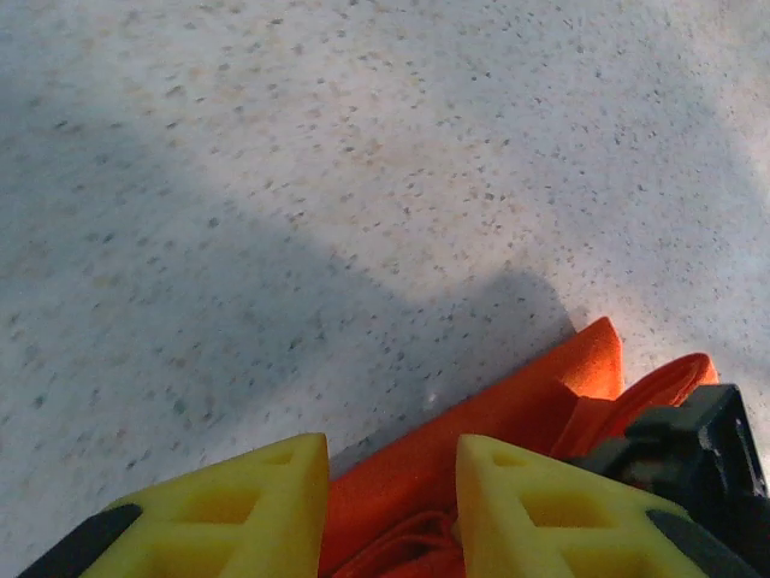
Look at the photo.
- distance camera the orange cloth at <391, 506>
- Around 18.1 cm.
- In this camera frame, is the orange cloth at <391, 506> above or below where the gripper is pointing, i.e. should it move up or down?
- Down, in its own frame.
